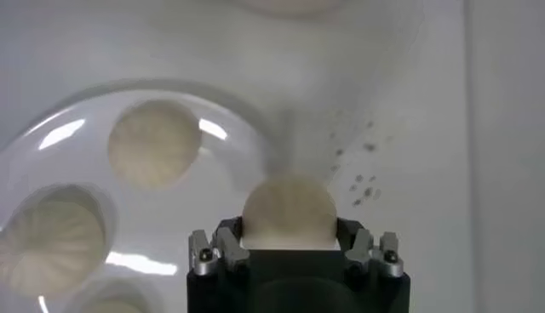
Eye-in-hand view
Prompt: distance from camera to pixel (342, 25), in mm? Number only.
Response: 412

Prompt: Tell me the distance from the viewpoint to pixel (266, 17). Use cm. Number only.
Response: 38.4

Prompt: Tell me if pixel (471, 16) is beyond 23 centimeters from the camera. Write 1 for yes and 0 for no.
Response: 1

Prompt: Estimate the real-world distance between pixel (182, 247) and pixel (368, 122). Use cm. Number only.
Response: 30.0

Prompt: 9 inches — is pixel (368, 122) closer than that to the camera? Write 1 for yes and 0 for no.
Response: 0

